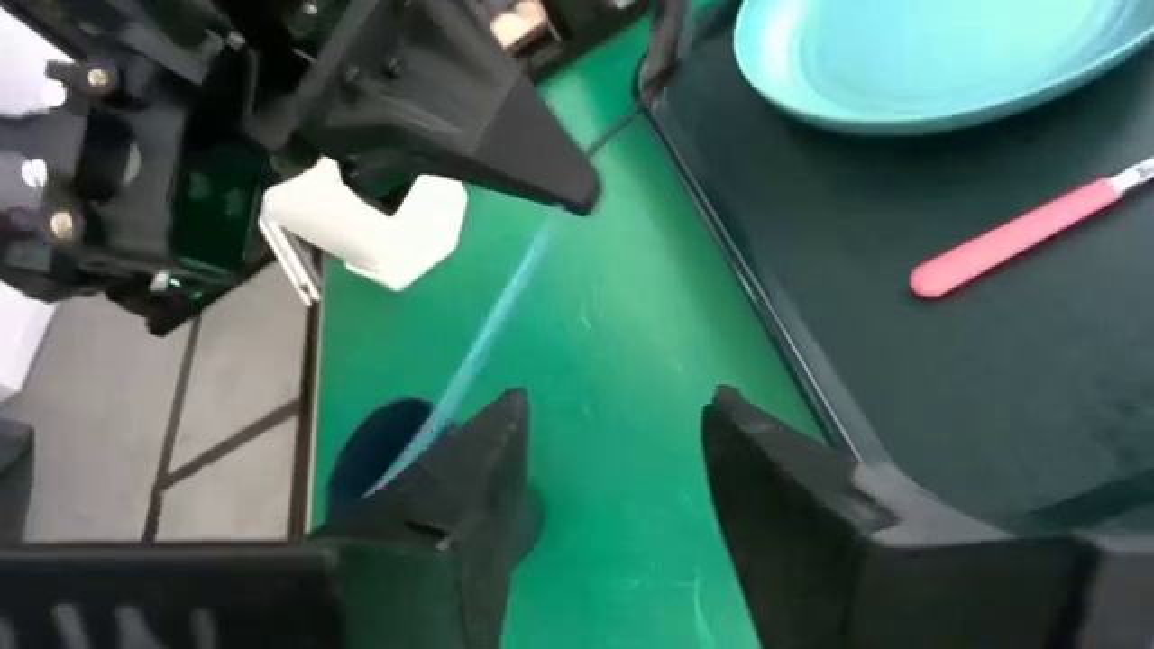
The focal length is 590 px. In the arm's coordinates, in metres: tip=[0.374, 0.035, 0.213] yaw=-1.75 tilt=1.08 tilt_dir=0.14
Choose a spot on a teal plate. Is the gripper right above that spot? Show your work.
Teal plate: at (875, 65)
Spot straight below the gripper: (843, 609)
Error right in the image: about 0.104 m
Error up in the image: about 0.313 m
Image right, in the arm's axes = (cos(yaw), sin(yaw)) = (cos(-1.75), sin(-1.75)) = (-0.178, -0.984)
Image up, in the arm's axes = (-sin(yaw), cos(yaw)) = (0.984, -0.178)
Move = error right * image right + error up * image up = 0.104 * (-0.178, -0.984) + 0.313 * (0.984, -0.178) = (0.289, -0.158) m
New position = tip + move = (0.374, 0.035) + (0.289, -0.158) = (0.663, -0.123) m
Length of the move = sqrt(0.289^2 + (-0.158)^2) = 0.329 m
Lined up (within 0.02 m)? 0.329 >= 0.02, so no
